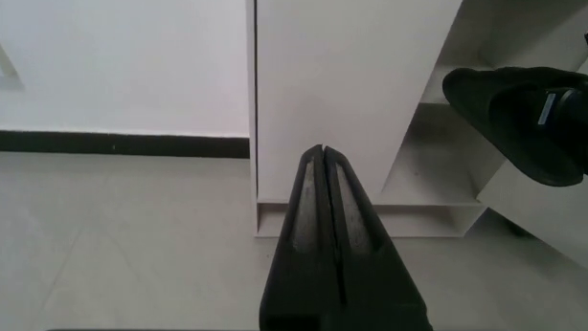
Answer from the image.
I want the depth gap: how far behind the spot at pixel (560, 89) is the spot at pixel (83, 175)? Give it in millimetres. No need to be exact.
469 millimeters.

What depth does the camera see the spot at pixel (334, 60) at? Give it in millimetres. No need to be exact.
445 millimeters.

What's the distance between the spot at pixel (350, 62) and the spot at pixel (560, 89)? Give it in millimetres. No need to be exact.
255 millimeters.

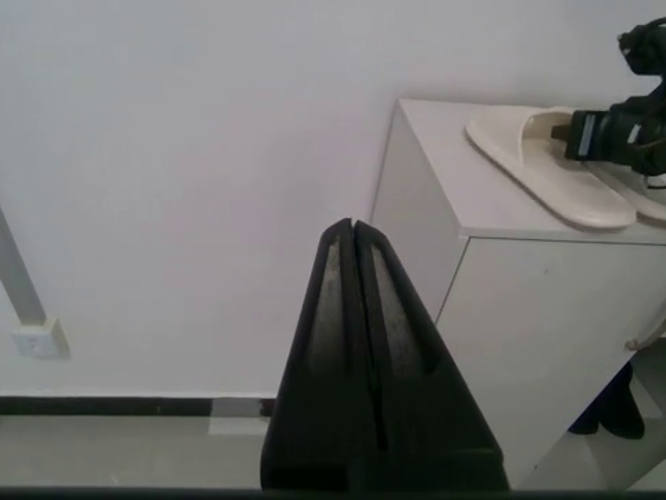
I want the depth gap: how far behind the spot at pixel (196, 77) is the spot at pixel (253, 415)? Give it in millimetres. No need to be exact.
465 millimeters.

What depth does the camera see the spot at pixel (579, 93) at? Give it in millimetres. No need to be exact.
684 millimeters.

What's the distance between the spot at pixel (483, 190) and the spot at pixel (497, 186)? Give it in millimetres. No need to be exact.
21 millimeters.

